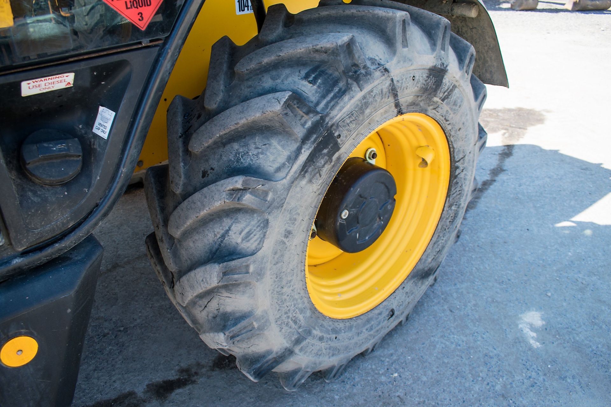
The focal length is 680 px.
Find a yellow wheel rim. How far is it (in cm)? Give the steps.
Location: (404, 228)
Edge pixels: (335, 318), (437, 124)
Span in pixels = √((437 − 335)² + (318 − 124)²) = 219 px
Actual span ≈ 62.3 cm
Distance from the camera = focal length × actual span ÷ span in pixels = 680 × 62.3 ÷ 219 = 193.4 cm
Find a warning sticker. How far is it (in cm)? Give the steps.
Location: (47, 83)
Edge pixels: (21, 90), (74, 78)
Span in pixels = √((74 − 21)² + (90 − 78)²) = 54 px
Actual span ≈ 9.0 cm
Distance from the camera = focal length × actual span ÷ span in pixels = 680 × 9.0 ÷ 54 = 113.3 cm
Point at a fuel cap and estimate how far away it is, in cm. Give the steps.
Location: (51, 157)
Edge pixels: (21, 151), (82, 162)
Span in pixels = √((82 − 21)² + (162 − 151)²) = 62 px
Actual span ≈ 10.6 cm
Distance from the camera = focal length × actual span ÷ span in pixels = 680 × 10.6 ÷ 62 = 116.3 cm
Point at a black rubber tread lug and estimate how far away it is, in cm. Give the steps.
Location: (245, 143)
Edge pixels: (171, 180), (310, 108)
Span in pixels = √((310 − 171)² + (180 − 108)²) = 157 px
Actual span ≈ 31.2 cm
Distance from the camera = focal length × actual span ÷ span in pixels = 680 × 31.2 ÷ 157 = 135.1 cm
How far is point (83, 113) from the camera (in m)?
1.20
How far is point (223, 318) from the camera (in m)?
1.45
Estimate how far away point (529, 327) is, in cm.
204.2
